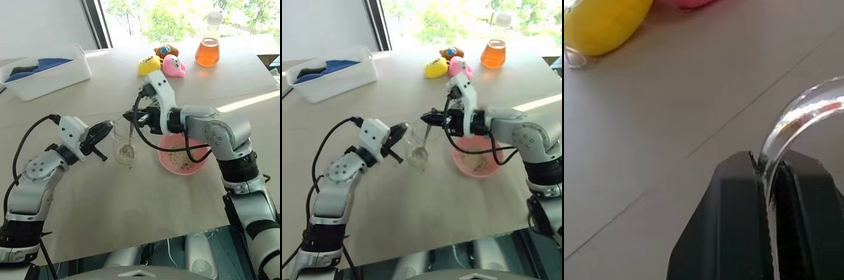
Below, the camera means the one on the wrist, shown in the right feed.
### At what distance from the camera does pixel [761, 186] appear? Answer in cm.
Approximately 7.8 centimeters

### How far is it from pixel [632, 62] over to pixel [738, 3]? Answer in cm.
Approximately 12.0 centimeters

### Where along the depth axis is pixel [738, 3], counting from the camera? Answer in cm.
Approximately 42.1 centimeters

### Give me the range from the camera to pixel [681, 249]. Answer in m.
Approximately 0.071 meters

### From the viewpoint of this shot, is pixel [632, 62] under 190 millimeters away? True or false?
False

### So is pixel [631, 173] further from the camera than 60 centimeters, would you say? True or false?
False

